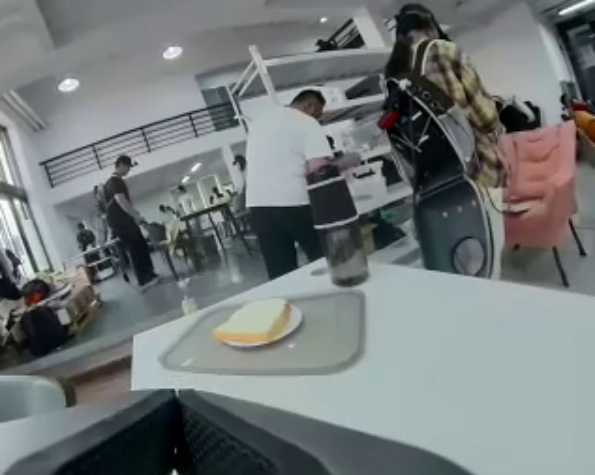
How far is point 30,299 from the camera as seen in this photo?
74.01 inches

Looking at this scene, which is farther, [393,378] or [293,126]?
[293,126]

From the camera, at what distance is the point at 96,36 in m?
1.680

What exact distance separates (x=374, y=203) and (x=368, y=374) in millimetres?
2198

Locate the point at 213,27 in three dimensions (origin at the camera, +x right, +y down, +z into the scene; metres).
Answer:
(-0.620, -1.991, 2.281)

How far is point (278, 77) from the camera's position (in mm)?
2273

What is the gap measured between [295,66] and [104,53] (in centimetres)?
165.4

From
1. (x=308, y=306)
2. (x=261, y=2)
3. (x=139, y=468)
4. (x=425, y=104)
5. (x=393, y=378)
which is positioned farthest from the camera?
(x=261, y=2)

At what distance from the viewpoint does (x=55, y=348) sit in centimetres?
170.3

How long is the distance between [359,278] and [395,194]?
2163 millimetres

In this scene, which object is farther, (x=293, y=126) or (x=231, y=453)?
(x=293, y=126)

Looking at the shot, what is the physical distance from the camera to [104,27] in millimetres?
1705

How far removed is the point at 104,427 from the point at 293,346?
0.411 metres

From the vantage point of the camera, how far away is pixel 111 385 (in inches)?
59.19

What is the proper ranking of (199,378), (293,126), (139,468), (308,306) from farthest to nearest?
(293,126)
(308,306)
(199,378)
(139,468)

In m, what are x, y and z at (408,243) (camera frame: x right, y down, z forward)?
(0.970, 0.043, 2.620)

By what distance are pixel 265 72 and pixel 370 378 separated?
2.071m

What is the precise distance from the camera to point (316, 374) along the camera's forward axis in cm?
37.7

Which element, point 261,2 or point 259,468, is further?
point 261,2

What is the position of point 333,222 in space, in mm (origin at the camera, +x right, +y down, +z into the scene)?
(72, -30, 606)

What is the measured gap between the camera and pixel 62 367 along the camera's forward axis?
1578mm

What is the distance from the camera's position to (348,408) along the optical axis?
12.07 inches

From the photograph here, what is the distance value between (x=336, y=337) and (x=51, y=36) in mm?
2810
